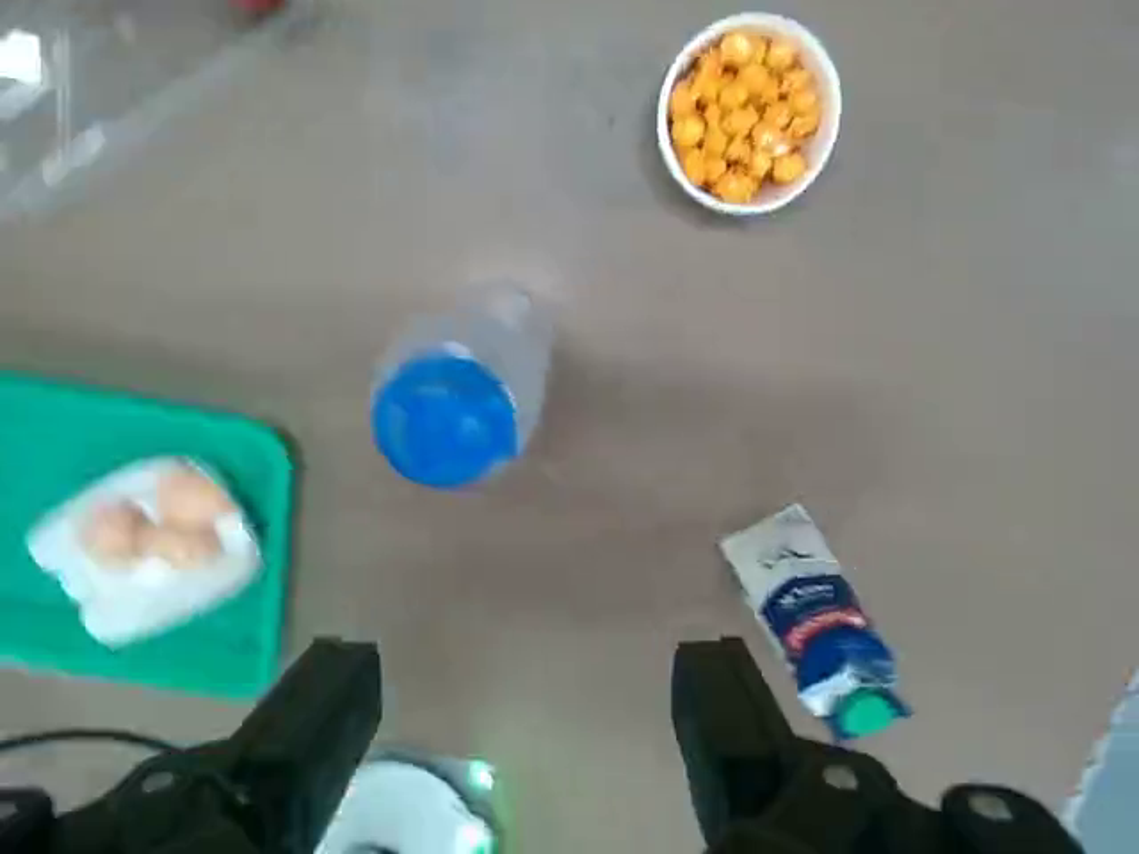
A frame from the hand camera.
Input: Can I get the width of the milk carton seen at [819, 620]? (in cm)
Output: About 5.9 centimetres
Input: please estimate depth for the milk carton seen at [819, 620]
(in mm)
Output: About 432 millimetres
